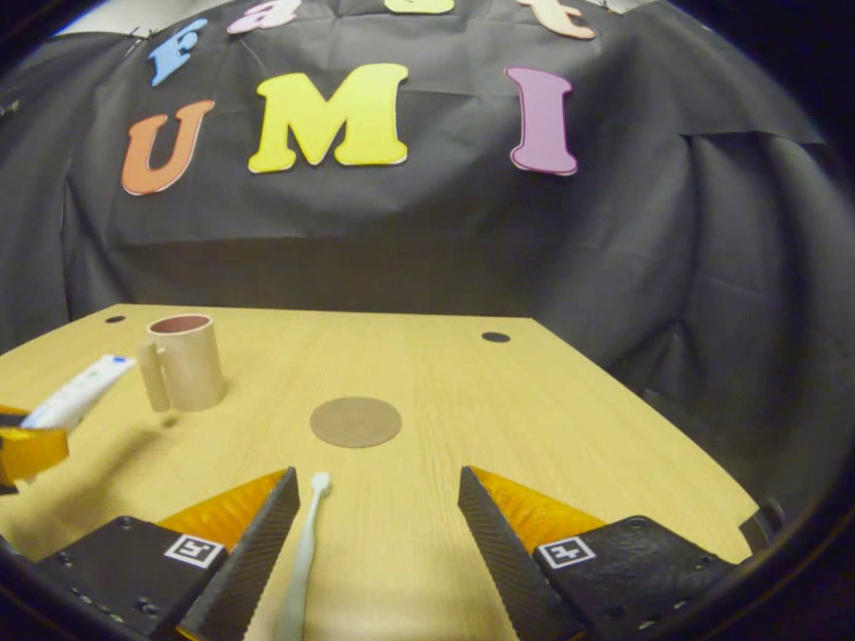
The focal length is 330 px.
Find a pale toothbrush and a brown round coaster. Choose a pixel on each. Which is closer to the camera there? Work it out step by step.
Pale toothbrush: at (298, 563), depth ~ 15.0 cm
Brown round coaster: at (354, 422), depth ~ 33.5 cm
Comparison: 15.0 < 33.5
Answer: pale toothbrush
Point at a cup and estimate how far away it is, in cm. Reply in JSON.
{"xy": [184, 362], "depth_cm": 29.6}
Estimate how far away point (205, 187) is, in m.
0.634
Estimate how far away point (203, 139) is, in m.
0.597
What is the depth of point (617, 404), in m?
0.352
